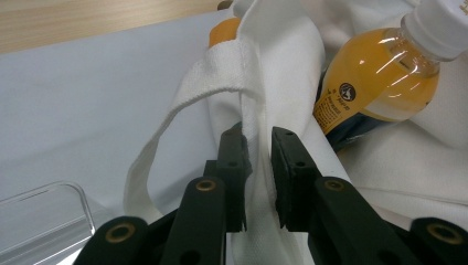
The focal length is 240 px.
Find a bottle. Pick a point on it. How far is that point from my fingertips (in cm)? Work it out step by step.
Where the fingertips would meet: at (255, 146), depth ≈ 11.2 cm
Bottle: at (381, 78), depth ≈ 12.6 cm
Forward = object depth - fingertip depth = 12.6 - 11.2 = 1.4 cm
Right of the fingertips ≈ 6.8 cm
Down from the fingertips ≈ -3.5 cm
Distance = √(forward² + right² + down²) = √(1.4² + 6.8² + (-3.5)²) = 7.8 cm
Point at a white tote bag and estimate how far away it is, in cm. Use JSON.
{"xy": [274, 103], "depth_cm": 14.1}
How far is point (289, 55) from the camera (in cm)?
15.5
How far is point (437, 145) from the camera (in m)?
0.180
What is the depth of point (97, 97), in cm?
22.5
